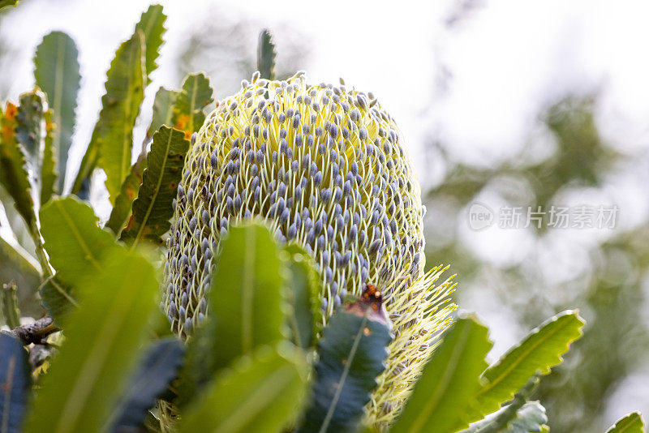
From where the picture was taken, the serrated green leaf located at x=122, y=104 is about 36 cm away.
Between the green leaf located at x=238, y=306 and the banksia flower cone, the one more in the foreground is the green leaf.
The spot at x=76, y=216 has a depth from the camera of 25 cm.
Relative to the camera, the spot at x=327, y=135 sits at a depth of 29 cm.
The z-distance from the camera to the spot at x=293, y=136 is 29 cm.
